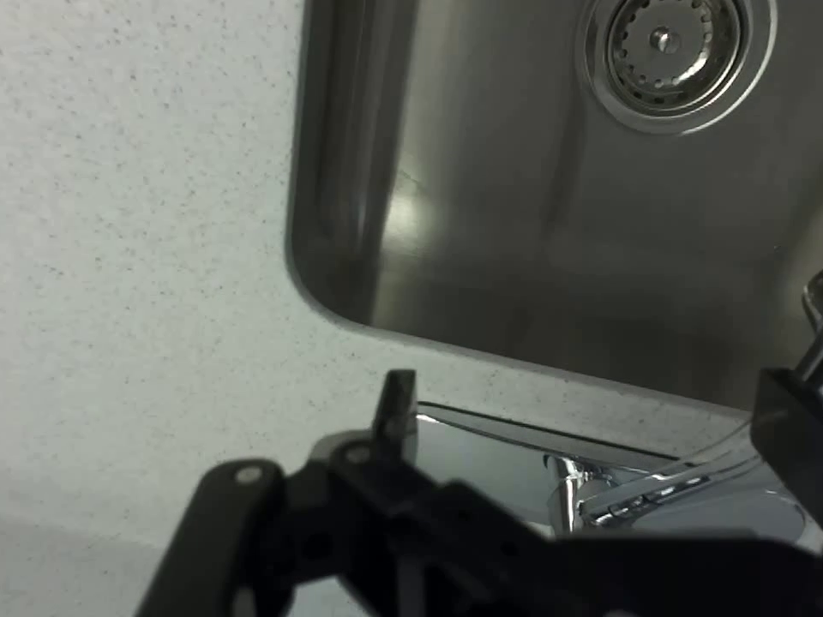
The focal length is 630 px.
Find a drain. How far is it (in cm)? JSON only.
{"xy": [669, 52], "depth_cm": 41.2}
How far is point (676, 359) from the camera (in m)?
0.44
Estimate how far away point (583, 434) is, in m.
0.35
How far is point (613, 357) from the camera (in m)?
0.43
